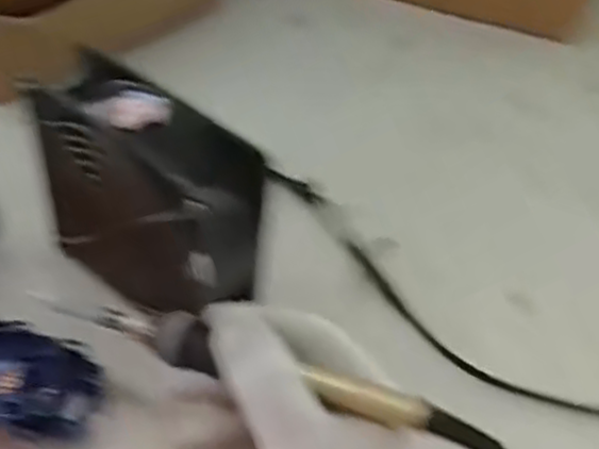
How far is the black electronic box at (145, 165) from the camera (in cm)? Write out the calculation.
Opposite edges: (24, 94), (258, 245)
True span ~ 13.3 cm
Span in the image = sqrt((258 - 24)**2 + (245 - 94)**2) = 278 px
Focal length ~ 820 px
Distance = focal length * true span / span in the image = 820 * 13.3 / 278 = 39.2 cm
